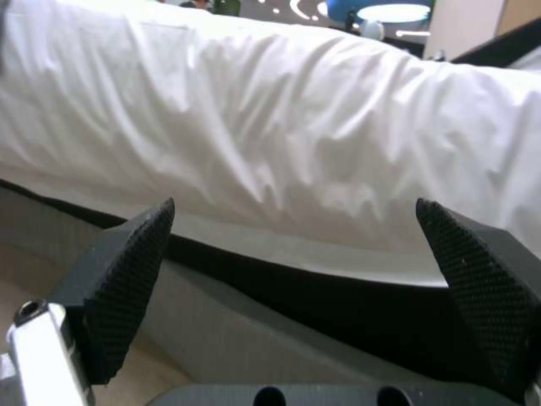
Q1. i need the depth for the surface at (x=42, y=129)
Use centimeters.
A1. About 51.2cm from the camera.

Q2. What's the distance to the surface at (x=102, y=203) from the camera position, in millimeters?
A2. Close to 516mm.

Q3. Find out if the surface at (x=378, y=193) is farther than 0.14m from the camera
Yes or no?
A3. Yes.

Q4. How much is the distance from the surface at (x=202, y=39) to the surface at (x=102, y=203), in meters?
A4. approx 0.301m

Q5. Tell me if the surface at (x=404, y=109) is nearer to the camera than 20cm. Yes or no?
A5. No.

